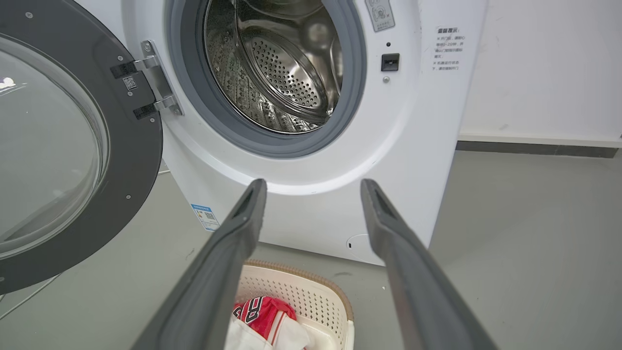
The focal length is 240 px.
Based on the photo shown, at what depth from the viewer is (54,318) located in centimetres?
60.9

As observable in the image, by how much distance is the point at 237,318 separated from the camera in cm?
46.5

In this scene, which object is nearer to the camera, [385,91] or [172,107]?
[385,91]

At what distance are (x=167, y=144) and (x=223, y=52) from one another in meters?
0.32

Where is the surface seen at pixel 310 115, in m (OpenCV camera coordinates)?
(0.007, -0.187, 0.793)

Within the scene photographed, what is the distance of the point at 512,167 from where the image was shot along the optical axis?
820 mm

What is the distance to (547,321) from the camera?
453 mm

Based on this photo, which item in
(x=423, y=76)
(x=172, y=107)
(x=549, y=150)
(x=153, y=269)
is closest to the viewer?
(x=423, y=76)

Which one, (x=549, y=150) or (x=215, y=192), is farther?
(x=549, y=150)

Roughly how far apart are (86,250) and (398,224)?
22.09 inches

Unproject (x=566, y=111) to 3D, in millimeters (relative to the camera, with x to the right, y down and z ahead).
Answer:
(852, -204, 751)

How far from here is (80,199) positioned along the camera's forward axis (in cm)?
39.4

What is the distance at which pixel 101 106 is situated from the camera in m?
0.38

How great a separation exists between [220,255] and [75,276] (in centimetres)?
98.8

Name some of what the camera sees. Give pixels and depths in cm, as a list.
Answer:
- steel drum (282,73): 75.7 cm
- door (141,146): 44.5 cm

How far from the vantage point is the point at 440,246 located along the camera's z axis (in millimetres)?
624

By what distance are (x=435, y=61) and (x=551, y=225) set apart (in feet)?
2.17

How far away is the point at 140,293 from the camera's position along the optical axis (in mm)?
639
